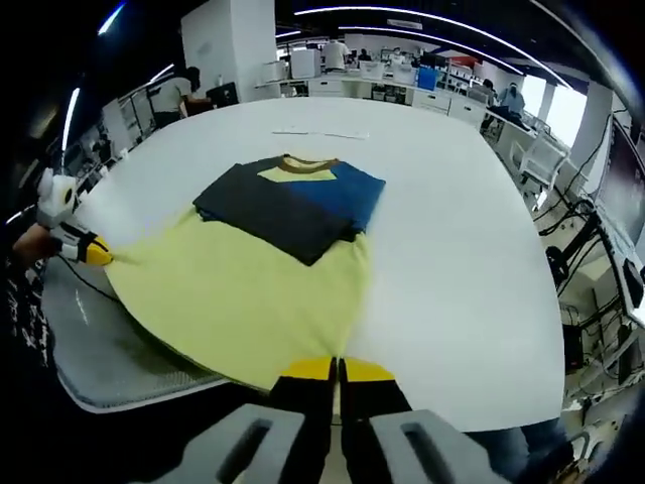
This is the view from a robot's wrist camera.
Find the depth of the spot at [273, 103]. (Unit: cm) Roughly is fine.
roughly 84 cm
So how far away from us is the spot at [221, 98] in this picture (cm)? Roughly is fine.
roughly 182 cm
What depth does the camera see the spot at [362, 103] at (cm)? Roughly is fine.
roughly 76 cm
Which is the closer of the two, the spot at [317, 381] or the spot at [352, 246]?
the spot at [317, 381]
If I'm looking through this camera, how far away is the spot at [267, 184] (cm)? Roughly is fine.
roughly 35 cm
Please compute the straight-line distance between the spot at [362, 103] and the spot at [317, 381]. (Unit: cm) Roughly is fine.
roughly 101 cm
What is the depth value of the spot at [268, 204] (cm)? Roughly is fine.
roughly 32 cm
